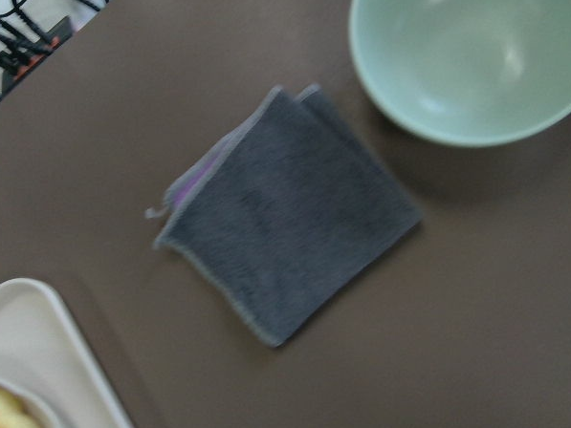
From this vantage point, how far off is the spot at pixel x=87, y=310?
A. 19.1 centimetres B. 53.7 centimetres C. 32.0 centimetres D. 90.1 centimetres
C.
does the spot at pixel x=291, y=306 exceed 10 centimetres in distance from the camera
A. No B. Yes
B.
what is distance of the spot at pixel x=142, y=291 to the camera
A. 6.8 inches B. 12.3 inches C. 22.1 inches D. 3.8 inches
B.
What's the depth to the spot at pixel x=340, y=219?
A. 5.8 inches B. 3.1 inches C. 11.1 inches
C.
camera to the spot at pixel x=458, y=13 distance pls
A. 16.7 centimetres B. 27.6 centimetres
B.
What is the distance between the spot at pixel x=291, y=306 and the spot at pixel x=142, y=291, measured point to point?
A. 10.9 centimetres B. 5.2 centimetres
A.
